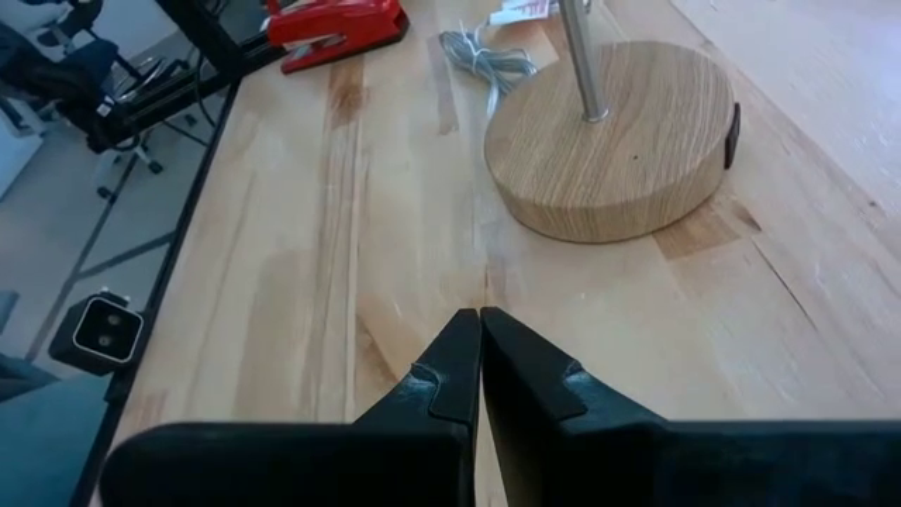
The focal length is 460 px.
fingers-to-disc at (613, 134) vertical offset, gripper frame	1.0 inches up
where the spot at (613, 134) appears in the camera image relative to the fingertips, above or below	above
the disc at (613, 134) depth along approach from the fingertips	6.5 inches
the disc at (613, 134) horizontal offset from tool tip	3.2 inches right
